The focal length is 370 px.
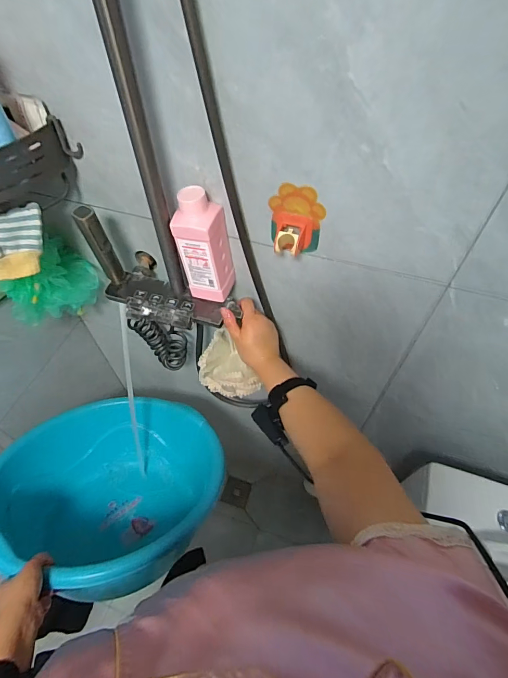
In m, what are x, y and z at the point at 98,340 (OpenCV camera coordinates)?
(-0.452, 0.004, 1.074)

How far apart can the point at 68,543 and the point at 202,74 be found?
876mm

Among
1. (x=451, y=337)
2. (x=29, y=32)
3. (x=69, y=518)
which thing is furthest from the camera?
(x=69, y=518)

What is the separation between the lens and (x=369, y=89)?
0.378 meters

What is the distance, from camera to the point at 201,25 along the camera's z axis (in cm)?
37.8

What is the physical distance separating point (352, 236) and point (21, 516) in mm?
821

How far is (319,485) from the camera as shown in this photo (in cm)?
44.8

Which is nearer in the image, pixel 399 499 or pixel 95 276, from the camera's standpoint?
pixel 399 499

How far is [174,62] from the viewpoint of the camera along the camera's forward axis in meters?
0.416

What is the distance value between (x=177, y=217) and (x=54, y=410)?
2.249 ft

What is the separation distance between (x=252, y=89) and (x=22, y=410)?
0.843 meters

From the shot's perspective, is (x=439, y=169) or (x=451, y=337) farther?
(x=451, y=337)

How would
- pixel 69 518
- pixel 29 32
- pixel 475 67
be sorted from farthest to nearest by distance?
pixel 69 518 → pixel 29 32 → pixel 475 67

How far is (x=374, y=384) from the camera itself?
0.792 metres

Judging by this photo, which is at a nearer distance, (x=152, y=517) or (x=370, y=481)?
(x=370, y=481)

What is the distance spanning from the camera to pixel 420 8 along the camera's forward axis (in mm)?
318

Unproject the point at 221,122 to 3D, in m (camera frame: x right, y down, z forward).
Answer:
(-0.040, -0.266, 0.453)

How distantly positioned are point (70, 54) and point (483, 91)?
466 mm

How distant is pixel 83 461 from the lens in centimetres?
90.3

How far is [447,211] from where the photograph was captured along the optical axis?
0.446 meters

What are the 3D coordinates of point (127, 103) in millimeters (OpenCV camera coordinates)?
(-140, -262, 411)

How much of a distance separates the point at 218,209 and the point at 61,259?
15.54 inches

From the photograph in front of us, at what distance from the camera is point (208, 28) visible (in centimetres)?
37.9
